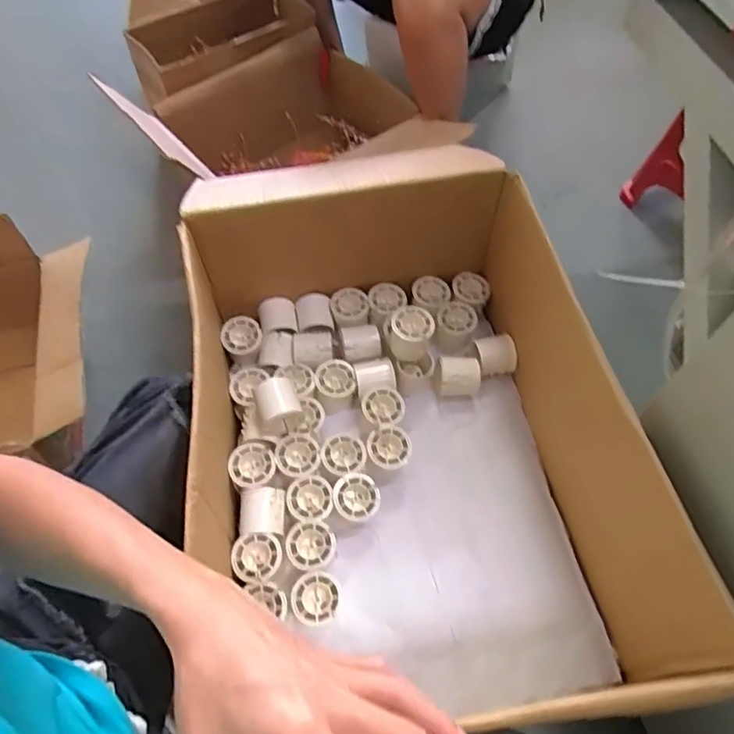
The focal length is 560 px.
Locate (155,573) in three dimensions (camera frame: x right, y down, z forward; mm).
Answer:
(-124, 121, 330)

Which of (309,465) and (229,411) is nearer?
(309,465)

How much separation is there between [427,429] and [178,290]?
2.112 feet

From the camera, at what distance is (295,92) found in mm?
1221

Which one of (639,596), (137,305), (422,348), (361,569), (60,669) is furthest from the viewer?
(137,305)

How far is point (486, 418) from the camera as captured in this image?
0.769 metres

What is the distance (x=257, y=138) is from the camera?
1283 millimetres

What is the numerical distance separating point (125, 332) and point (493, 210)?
770mm

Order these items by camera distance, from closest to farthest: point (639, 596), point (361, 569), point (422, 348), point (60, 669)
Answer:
1. point (60, 669)
2. point (639, 596)
3. point (361, 569)
4. point (422, 348)

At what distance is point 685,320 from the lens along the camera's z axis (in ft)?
1.705

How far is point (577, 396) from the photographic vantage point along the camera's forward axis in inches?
26.59

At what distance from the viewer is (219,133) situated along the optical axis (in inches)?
49.22

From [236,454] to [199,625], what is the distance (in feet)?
1.282

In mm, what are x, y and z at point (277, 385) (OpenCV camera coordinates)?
(-107, 22, 677)

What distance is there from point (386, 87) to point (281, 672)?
1207 millimetres

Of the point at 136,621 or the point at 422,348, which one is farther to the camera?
the point at 422,348

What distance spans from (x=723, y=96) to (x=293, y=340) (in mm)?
982

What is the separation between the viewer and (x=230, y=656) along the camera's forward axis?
287 mm

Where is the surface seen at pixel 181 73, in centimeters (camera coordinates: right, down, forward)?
(-39.3, -62.1, 119.3)

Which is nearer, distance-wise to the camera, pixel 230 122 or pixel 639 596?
pixel 639 596

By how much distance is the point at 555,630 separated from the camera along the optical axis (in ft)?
2.111

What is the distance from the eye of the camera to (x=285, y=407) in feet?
2.191

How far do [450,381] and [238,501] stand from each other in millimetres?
316
